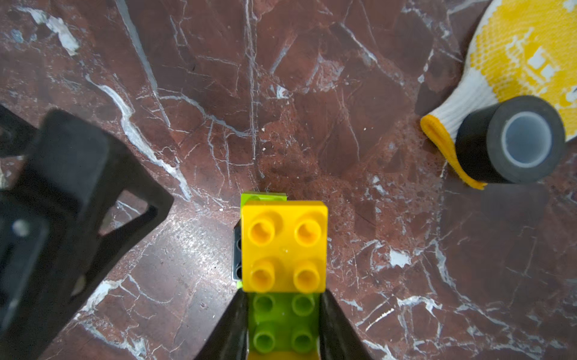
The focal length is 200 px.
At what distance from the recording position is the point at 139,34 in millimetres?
167

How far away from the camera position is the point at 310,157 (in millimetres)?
177

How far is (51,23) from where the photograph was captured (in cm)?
16.5

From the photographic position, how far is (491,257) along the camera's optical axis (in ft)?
0.61

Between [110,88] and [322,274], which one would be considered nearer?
[322,274]

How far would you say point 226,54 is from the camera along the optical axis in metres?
0.17

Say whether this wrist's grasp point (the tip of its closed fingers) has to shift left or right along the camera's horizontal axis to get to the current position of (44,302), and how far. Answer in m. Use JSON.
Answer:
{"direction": "left", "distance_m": 0.062}

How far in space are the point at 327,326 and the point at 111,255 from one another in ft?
0.31

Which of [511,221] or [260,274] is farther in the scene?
[511,221]

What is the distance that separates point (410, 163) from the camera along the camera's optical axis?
0.587 ft

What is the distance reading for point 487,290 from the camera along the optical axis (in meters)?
0.19

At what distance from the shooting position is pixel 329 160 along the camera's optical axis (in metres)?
0.18

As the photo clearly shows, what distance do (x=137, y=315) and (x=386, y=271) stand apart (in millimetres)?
228

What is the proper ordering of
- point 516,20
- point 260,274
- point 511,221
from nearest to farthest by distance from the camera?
point 260,274 < point 516,20 < point 511,221

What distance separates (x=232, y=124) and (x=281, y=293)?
0.13m

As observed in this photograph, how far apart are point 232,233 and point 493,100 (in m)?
0.25

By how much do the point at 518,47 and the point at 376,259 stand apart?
0.651 ft

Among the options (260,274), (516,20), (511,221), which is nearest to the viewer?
(260,274)

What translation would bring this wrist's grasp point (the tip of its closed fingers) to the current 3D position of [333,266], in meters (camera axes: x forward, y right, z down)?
(0.088, 0.046, 0.022)

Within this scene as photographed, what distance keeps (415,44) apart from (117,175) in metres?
0.23

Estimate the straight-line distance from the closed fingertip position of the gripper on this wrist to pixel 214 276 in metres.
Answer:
0.11

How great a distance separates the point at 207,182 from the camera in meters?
0.18

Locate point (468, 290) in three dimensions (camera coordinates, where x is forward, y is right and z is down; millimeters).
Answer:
(187, 173, 95)

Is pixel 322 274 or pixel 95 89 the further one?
pixel 95 89

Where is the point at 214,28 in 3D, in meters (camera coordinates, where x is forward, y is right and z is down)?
(0.168, -0.056, -0.118)

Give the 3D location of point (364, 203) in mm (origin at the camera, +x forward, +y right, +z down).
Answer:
(180, 73, 19)

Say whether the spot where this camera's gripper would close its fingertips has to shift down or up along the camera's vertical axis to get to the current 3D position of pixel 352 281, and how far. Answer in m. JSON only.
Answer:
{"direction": "down", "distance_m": 0.035}
